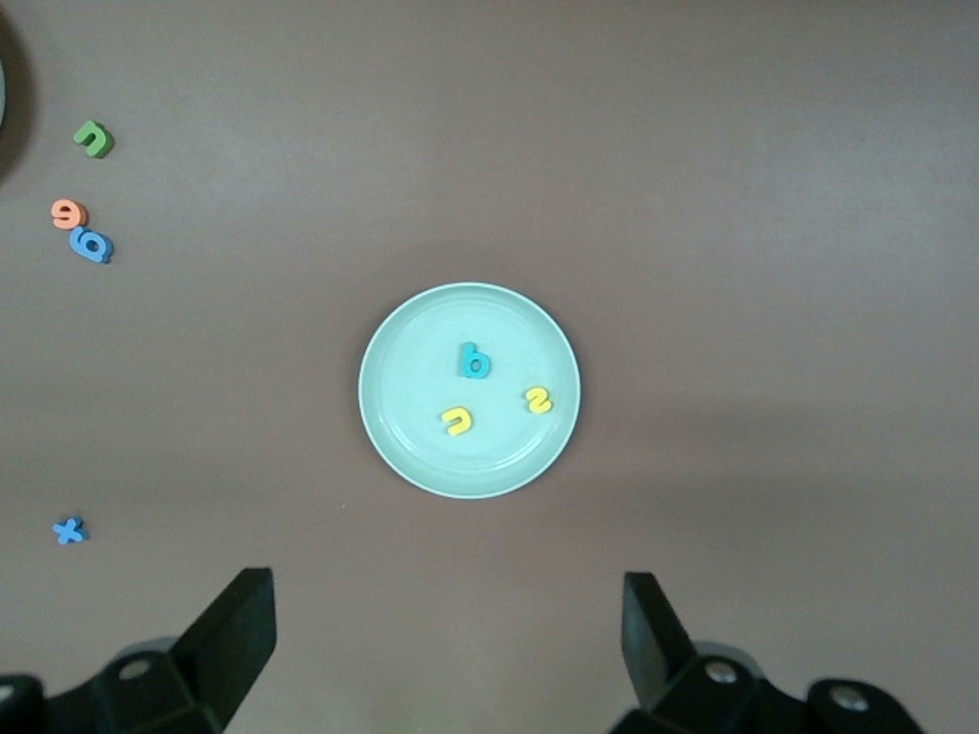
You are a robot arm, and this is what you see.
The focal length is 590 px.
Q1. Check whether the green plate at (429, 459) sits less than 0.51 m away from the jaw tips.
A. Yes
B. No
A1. A

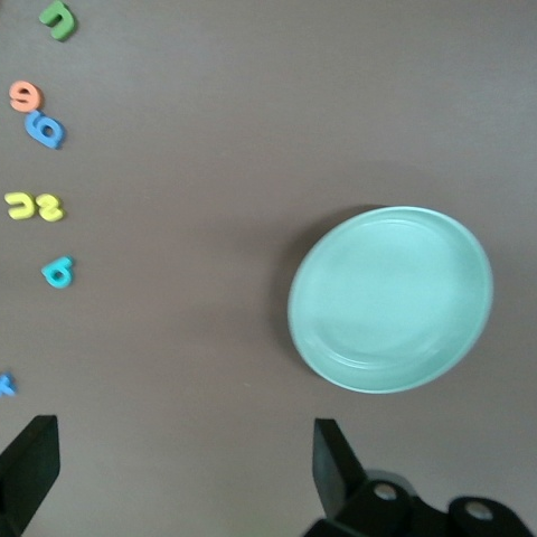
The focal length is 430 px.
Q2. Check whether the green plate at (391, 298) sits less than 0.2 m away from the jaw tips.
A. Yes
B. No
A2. B

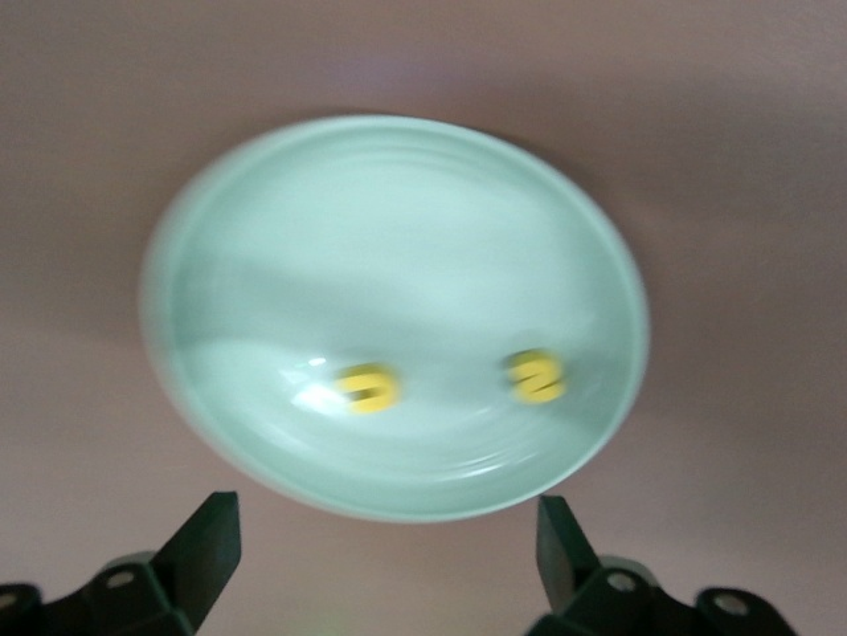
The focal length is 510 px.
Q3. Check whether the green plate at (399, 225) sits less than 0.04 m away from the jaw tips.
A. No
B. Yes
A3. A

